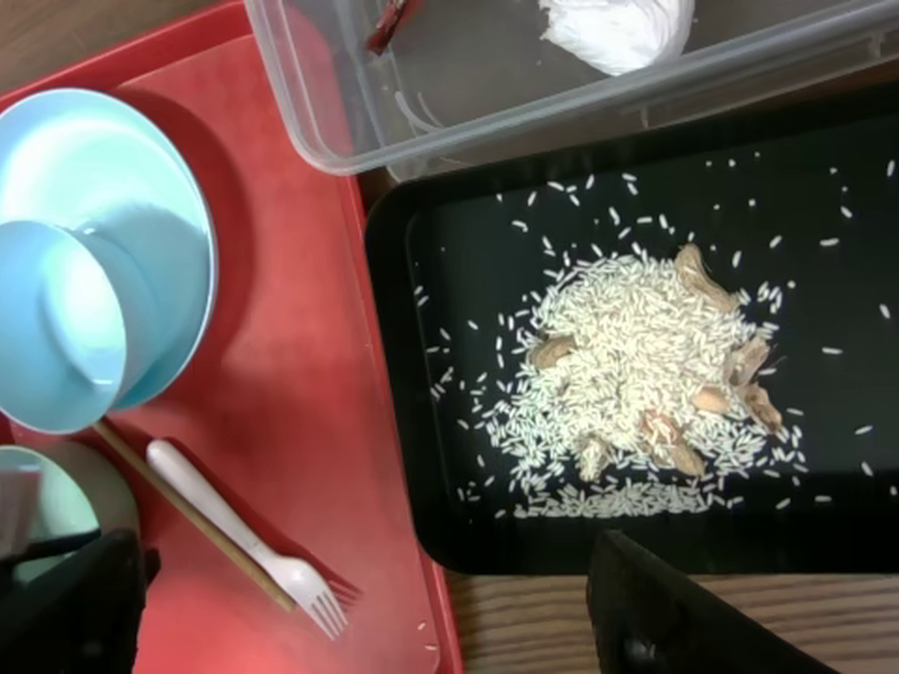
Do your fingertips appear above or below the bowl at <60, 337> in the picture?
The fingertips appear below the bowl at <60, 337> in the picture.

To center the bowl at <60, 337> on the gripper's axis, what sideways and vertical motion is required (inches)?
To center the bowl at <60, 337> on the tool axis, the gripper moves 7.6 in to the left and 3.5 in down.

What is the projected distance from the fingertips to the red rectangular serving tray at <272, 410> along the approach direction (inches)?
About 8.9 in along the axis.

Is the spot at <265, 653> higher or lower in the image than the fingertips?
In the image, the spot at <265, 653> appears lower than the fingertips.

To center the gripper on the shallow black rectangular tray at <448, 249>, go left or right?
The answer is right.

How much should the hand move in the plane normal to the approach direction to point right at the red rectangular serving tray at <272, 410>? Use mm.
The gripper should go 54 mm to the left and 112 mm down.

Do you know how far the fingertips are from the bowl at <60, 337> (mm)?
It measures 346 mm.

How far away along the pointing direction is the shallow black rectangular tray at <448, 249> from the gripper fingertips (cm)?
22.0 cm forward.

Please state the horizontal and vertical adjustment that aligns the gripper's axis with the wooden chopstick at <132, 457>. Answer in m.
The alignment correction needed for the wooden chopstick at <132, 457> in the gripper's own frame is 0.146 m to the left and 0.154 m down.

